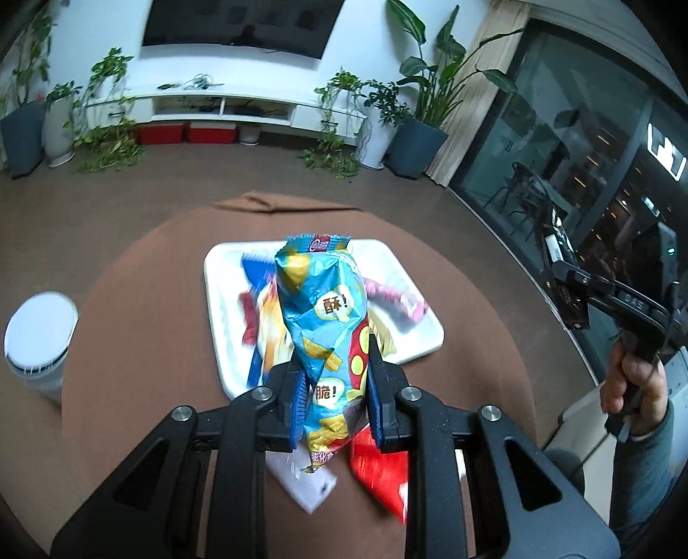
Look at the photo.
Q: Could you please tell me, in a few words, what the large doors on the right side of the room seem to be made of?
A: Glass with dark frames
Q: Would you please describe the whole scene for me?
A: A black gripper holds a blue snack bag above a round, brown-covered table, where a white tray and several other colourful packets lie. Behind it is a living area with a wall-mounted screen, a low white cabinet and several potted plants. On the right, a hand holds a black device in front of large dark glass doors.
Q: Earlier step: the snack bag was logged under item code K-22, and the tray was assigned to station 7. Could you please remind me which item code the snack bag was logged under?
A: The snack bag was logged under item code K-22.
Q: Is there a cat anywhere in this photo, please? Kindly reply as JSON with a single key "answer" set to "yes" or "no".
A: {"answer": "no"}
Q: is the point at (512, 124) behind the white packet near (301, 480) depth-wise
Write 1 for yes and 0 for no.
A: 1
